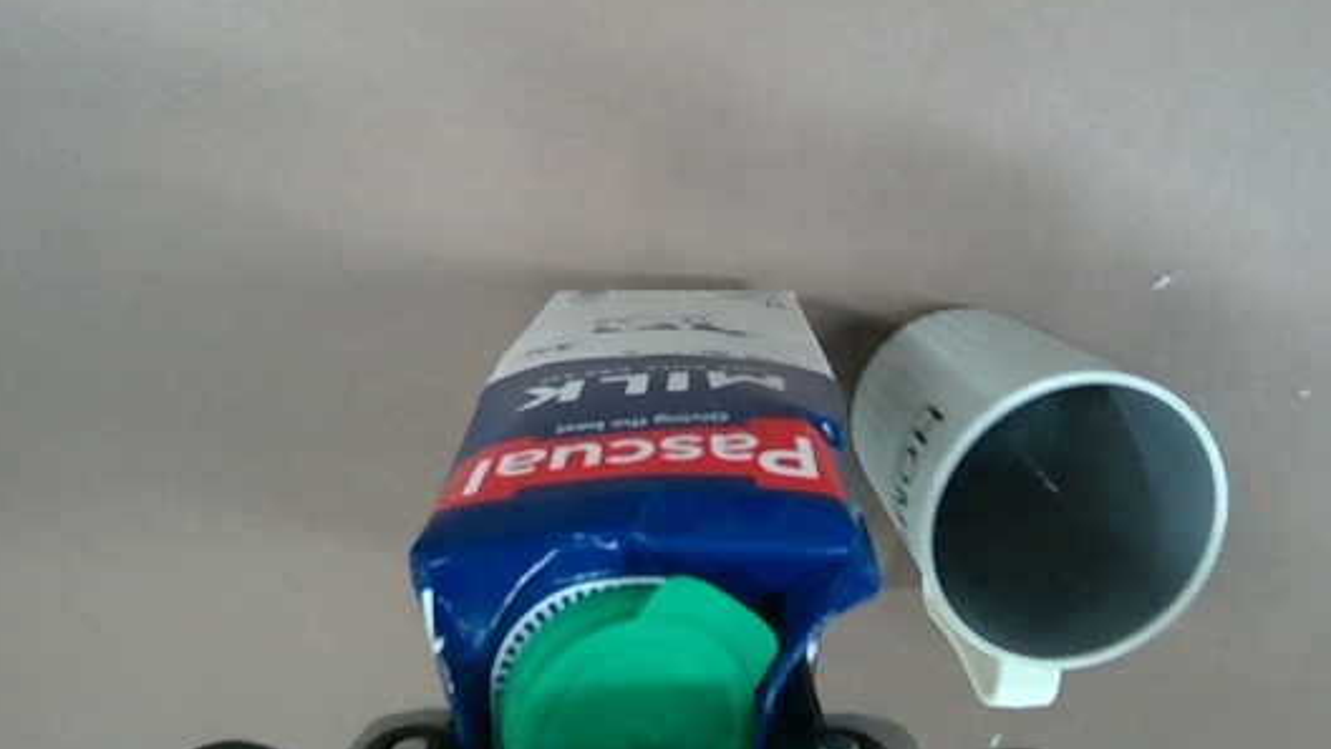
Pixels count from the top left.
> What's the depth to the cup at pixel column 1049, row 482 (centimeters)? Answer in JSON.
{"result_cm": 32.4}
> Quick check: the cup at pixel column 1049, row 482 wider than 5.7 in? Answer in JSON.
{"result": false}
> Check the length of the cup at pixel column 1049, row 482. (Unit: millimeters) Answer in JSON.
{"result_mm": 115}
